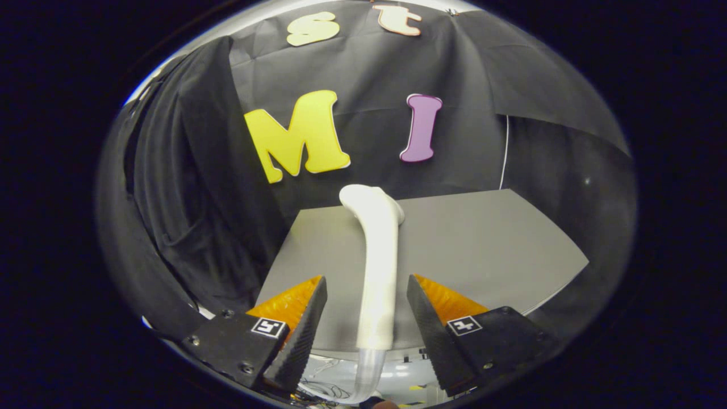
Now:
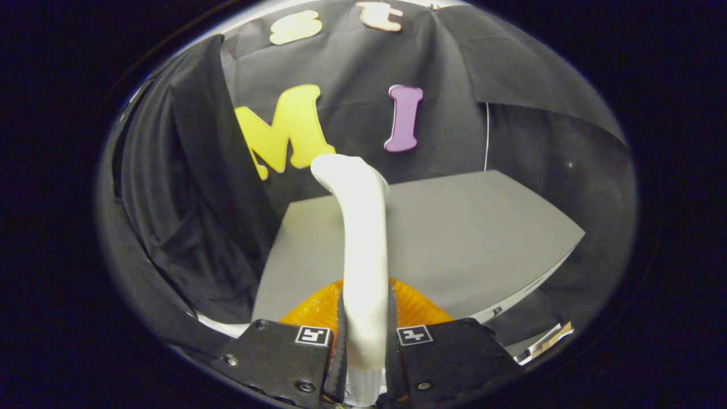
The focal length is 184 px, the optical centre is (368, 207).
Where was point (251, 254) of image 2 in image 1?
[257, 258]
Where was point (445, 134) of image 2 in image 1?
[463, 146]
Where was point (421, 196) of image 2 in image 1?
[429, 214]
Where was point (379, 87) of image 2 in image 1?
[397, 95]
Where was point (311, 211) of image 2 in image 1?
[321, 219]
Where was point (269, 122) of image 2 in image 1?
[286, 126]
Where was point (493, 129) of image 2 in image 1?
[513, 142]
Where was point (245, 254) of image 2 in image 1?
[250, 259]
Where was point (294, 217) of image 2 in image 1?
[303, 225]
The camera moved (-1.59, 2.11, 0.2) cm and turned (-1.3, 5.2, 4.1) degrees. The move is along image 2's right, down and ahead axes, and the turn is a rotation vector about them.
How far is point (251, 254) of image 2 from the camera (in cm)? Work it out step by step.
Match in image 1: (257, 258)
Lens distortion: too large to triangulate
Estimated depth ≈ 21.3 cm
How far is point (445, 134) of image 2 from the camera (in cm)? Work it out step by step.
Match in image 1: (463, 146)
Lens distortion: too large to triangulate
Estimated depth ≈ 64.2 cm
